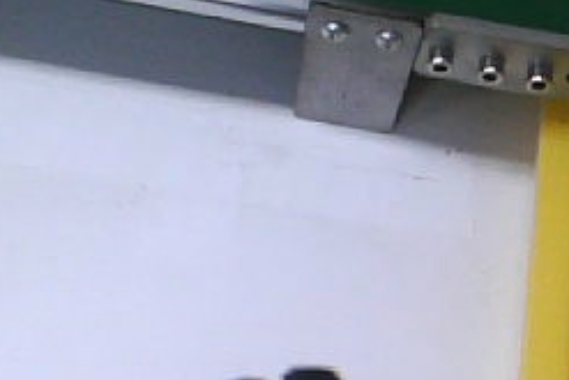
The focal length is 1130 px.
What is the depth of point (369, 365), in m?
0.345
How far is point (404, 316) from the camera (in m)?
0.352
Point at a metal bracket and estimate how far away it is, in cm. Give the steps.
Location: (358, 54)
Edge pixels: (302, 59), (409, 77)
Span in the image = √((409 − 302)² + (77 − 59)²) = 109 px
Physical span ≈ 3.3 cm
Depth = focal length × physical span ÷ span in the image = 1130 × 3.3 ÷ 109 = 34.2 cm
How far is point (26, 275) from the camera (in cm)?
35.3
